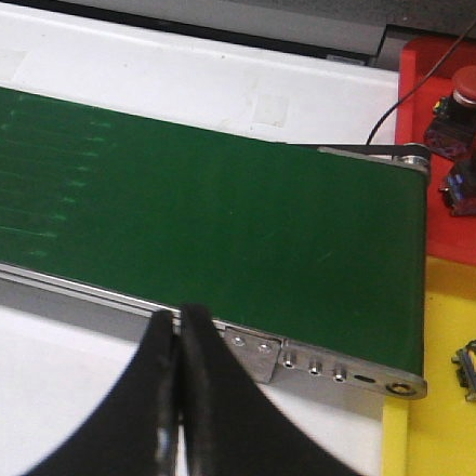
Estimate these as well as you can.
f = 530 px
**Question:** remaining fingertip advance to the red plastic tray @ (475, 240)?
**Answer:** 286 mm

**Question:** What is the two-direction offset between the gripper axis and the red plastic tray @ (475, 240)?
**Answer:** 229 mm right / 103 mm down

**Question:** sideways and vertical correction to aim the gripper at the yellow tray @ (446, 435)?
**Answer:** 166 mm right / 183 mm down

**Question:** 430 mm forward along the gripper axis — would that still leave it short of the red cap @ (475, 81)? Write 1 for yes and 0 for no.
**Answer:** 0

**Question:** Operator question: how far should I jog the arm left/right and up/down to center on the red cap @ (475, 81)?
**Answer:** 227 mm right / 14 mm up

